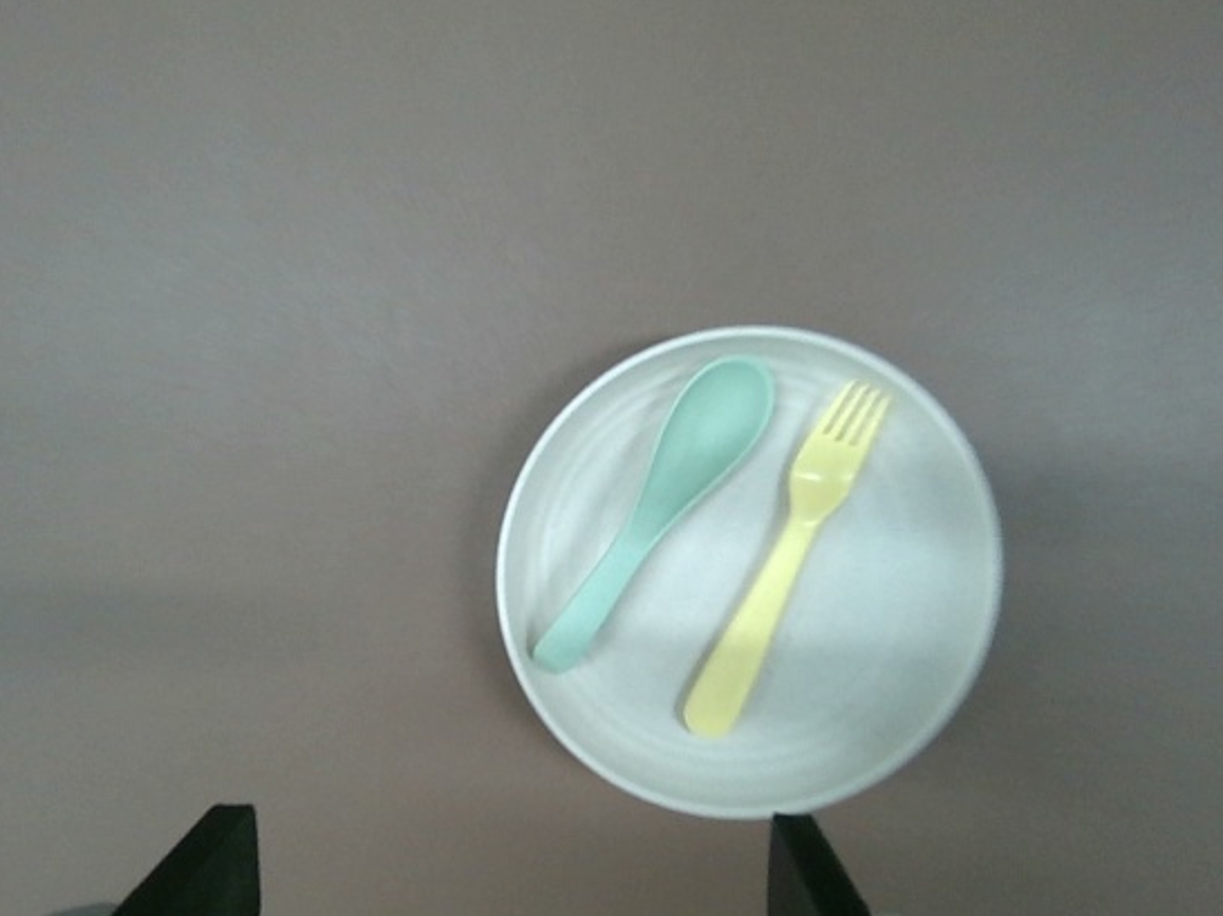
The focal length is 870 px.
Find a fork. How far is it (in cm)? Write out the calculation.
Position in the image: (827, 462)
Edge pixels: (694, 733), (866, 385)
Size in pixels = √((866 − 694)² + (733 − 385)²) = 388 px
Physical size ≈ 15.8 cm
Depth = focal length × physical size / size in pixels = 870 × 15.8 / 388 = 35.4 cm
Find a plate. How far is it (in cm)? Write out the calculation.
Position in the image: (883, 637)
Edge pixels: (498, 573), (1002, 573)
Size in pixels = 1002 − 498 = 504 px
Physical size ≈ 20.2 cm
Depth = focal length × physical size / size in pixels = 870 × 20.2 / 504 = 34.9 cm
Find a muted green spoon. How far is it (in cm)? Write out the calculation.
Position in the image: (720, 417)
Edge pixels: (579, 659), (752, 358)
Size in pixels = √((752 − 579)² + (659 − 358)²) = 347 px
Physical size ≈ 14.0 cm
Depth = focal length × physical size / size in pixels = 870 × 14.0 / 347 = 35.1 cm
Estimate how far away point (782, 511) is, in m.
0.358
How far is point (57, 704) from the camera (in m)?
0.367
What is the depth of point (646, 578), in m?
0.361
